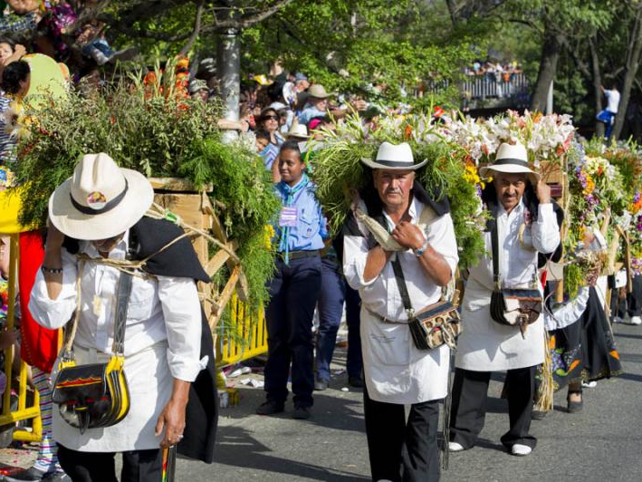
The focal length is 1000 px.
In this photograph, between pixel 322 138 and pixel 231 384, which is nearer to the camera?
pixel 322 138

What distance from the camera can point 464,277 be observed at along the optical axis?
7472 mm

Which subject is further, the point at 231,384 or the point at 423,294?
the point at 231,384

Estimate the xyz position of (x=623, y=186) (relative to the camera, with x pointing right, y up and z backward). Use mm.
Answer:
(3271, 593, -10890)

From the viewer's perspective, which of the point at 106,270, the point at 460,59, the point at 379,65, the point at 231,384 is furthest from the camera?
the point at 460,59

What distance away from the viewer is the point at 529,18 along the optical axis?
2422 centimetres

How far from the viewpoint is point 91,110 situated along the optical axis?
5.09 m

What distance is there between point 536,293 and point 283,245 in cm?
213

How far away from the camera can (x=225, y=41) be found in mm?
11618

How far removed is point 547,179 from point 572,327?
145 centimetres

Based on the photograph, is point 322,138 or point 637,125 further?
point 637,125

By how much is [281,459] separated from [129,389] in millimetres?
2918

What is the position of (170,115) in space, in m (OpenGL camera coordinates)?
(-0.78, 0.65, -5.22)

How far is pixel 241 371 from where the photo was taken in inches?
379

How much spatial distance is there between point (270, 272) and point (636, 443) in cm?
319

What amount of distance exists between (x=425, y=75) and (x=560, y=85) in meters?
27.6

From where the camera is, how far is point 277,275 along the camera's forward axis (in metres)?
8.22

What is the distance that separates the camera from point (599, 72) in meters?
35.3

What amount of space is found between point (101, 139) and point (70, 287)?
114 centimetres

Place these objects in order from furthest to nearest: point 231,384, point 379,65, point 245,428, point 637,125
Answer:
1. point 637,125
2. point 379,65
3. point 231,384
4. point 245,428

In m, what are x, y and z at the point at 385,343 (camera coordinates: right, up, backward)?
(0.37, -0.59, -5.73)

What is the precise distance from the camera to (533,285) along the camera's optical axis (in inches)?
285

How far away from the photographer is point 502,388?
9457mm
